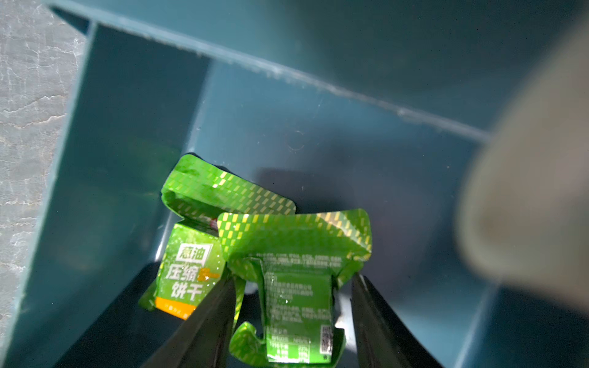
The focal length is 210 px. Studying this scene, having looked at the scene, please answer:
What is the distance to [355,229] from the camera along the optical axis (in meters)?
0.09

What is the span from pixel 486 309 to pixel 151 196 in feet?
0.60

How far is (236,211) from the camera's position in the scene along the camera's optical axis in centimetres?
10.8

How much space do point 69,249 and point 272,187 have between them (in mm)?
87

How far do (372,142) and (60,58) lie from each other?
0.32 meters

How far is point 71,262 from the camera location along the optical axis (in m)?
0.08

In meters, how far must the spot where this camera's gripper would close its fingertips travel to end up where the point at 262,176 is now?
0.06

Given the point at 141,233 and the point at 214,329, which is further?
the point at 141,233

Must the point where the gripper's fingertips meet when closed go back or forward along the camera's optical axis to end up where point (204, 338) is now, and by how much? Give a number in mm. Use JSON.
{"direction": "back", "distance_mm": 28}

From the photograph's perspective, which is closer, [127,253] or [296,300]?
[296,300]

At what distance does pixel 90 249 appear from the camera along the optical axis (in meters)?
0.09

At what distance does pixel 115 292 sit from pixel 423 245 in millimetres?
166

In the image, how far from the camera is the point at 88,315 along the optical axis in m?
0.10

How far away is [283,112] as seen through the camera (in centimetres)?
11.7

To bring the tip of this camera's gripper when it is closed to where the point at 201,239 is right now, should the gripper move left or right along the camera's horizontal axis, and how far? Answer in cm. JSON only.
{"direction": "left", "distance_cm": 4.5}

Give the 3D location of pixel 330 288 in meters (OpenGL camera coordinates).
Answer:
(0.017, -0.043, -0.087)

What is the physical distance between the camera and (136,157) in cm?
9.6

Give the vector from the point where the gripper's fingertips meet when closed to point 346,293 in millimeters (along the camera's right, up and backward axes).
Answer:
(30, -8, -17)

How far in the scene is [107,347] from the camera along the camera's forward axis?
0.10 meters

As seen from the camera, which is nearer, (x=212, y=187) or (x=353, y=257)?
(x=353, y=257)

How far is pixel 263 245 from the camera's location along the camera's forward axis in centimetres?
8.9

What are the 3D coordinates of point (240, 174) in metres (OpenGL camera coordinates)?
(-0.028, 0.002, -0.118)

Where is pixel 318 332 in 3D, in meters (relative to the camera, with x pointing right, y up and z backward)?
(0.012, -0.060, -0.086)

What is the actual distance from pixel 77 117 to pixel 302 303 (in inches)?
4.11

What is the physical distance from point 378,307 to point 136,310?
0.13 meters
